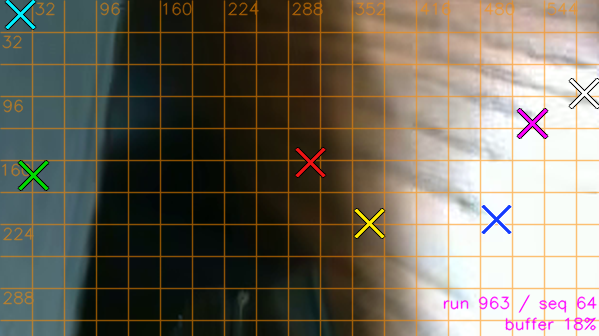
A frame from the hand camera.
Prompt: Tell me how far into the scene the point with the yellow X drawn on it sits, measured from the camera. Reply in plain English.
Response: Seen from the camera, the point with the yellow X drawn on it lies at a depth of 0.167 metres.

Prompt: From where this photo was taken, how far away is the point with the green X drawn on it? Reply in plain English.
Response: Seen from the camera, the point with the green X drawn on it lies at a depth of 0.153 metres.

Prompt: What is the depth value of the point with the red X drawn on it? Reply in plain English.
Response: The distance from the camera to the point with the red X drawn on it is 0.173 metres.

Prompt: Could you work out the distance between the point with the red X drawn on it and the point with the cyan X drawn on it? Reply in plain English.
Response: The actual distance between the point with the red X drawn on it and the point with the cyan X drawn on it is close to 0.094 metres.

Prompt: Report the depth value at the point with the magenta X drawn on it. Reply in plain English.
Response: The distance from the camera to the point with the magenta X drawn on it is 0.125 metres.

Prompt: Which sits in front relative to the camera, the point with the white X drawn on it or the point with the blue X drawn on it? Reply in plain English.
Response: Checking the point with the white X drawn on it against the point with the blue X drawn on it, the one with less depth is the point with the white X drawn on it.

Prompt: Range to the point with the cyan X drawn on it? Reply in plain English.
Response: Along the camera's viewing axis, the point with the cyan X drawn on it is 0.170 metres out.

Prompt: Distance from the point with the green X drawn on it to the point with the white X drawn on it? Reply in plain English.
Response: The point with the green X drawn on it lies at a distance from the point with the white X drawn on it of about 0.124 metres.

